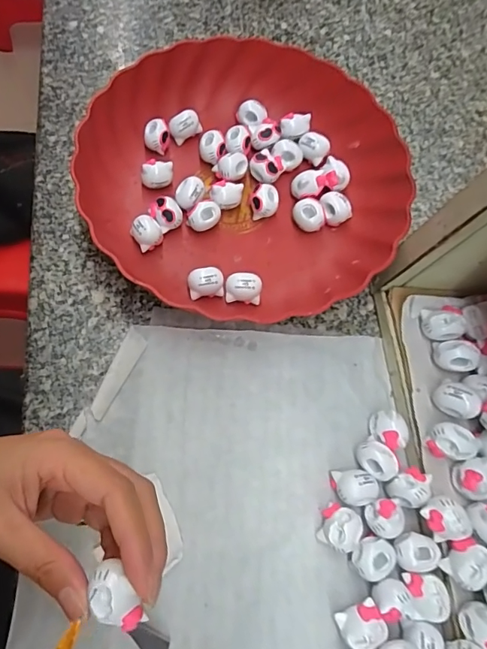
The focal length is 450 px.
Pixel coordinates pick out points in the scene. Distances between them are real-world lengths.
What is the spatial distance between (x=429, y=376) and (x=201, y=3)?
41.8 centimetres

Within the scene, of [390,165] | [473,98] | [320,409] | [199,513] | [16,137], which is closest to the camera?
[199,513]

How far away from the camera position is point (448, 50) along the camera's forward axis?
1.636 ft

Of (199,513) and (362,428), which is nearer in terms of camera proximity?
(199,513)

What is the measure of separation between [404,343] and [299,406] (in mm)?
84

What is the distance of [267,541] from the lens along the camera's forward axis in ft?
0.97

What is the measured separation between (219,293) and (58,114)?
0.23m

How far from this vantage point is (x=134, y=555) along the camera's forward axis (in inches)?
6.62

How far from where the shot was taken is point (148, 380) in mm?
311

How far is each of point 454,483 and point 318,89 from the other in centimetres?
31.1

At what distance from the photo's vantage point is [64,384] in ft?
0.97

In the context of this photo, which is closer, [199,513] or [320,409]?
[199,513]

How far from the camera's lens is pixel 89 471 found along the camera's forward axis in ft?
0.59

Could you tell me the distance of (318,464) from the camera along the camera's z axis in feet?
1.05

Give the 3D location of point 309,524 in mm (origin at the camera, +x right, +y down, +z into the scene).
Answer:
(34, 126, 305)

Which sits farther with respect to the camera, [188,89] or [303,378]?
[188,89]

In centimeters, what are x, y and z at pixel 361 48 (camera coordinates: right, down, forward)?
(10.4, -27.3, 47.6)

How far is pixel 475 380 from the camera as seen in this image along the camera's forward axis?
34.0cm

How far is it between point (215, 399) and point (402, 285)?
0.513ft

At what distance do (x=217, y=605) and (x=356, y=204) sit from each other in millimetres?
307

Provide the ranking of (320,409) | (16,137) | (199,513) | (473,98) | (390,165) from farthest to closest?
(16,137) > (473,98) > (390,165) > (320,409) > (199,513)

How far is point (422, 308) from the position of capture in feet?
1.15

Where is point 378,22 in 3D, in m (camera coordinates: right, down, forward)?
(0.124, -0.309, 0.494)
